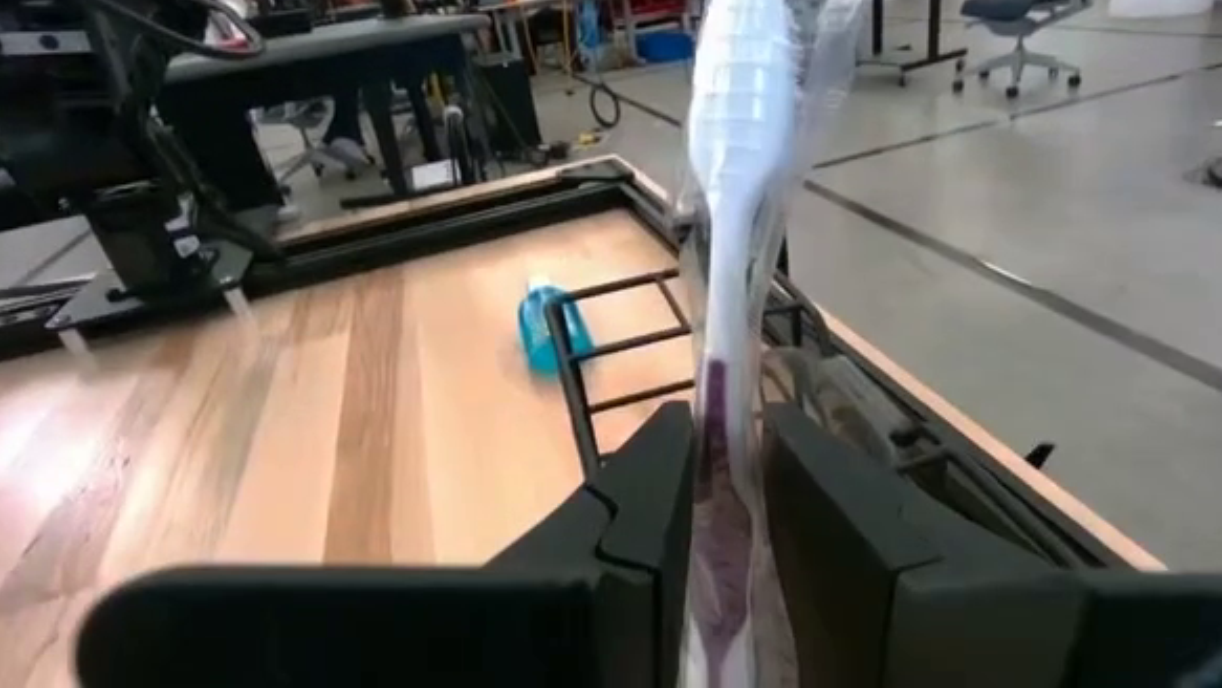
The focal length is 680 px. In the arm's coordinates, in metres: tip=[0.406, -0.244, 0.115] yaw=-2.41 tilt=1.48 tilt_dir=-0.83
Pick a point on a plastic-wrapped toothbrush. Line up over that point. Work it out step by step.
Plastic-wrapped toothbrush: pixel (743, 97)
Where the gripper would land: (728, 427)
Gap right in the image ≈ 0.007 m
Gap up in the image ≈ 0.012 m
Image right, in the arm's axes = (cos(yaw), sin(yaw)) = (cos(-2.41), sin(-2.41)) = (-0.744, -0.668)
Image up, in the arm's axes = (-sin(yaw), cos(yaw)) = (0.668, -0.744)
Move = gap right × image right + gap up × image up = 0.007 × (-0.744, -0.668) + 0.012 × (0.668, -0.744) = (0.003, -0.014) m
Target = tip + move = (0.406, -0.244) + (0.003, -0.014) = (0.409, -0.258) m
Length of the move = √(0.003² + (-0.014)²) = 0.014 m
Lined up before moving (within 0.02 m)? 0.014 < 0.02, so yes
